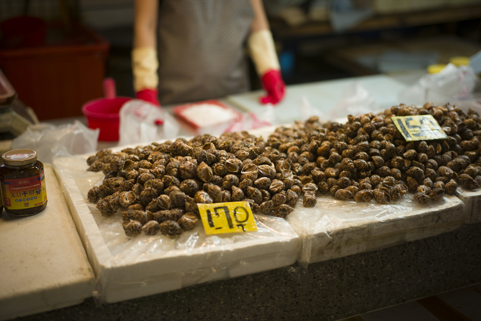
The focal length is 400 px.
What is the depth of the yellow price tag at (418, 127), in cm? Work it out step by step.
Endpoints: (391, 118), (446, 138)
True size ≈ 21.3 cm
Apparent size = √((446 - 391)² + (138 - 118)²) = 59 px
Depth = focal length × true size / apparent size = 400 × 21.3 / 59 = 144.4 cm
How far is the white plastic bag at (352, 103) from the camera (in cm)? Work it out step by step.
Endpoints: (327, 115), (377, 105)
True size ≈ 27.8 cm
Apparent size = √((377 - 327)² + (115 - 105)²) = 51 px
Depth = focal length × true size / apparent size = 400 × 27.8 / 51 = 218.0 cm
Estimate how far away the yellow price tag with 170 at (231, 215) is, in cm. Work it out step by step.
Endpoints: (201, 219), (253, 215)
True size ≈ 14.5 cm
Apparent size = √((253 - 201)² + (219 - 215)²) = 52 px
Depth = focal length × true size / apparent size = 400 × 14.5 / 52 = 111.5 cm
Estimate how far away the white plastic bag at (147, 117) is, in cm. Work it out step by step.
Endpoints: (119, 125), (179, 125)
True size ≈ 29.1 cm
Apparent size = 179 - 119 = 60 px
Depth = focal length × true size / apparent size = 400 × 29.1 / 60 = 194.0 cm
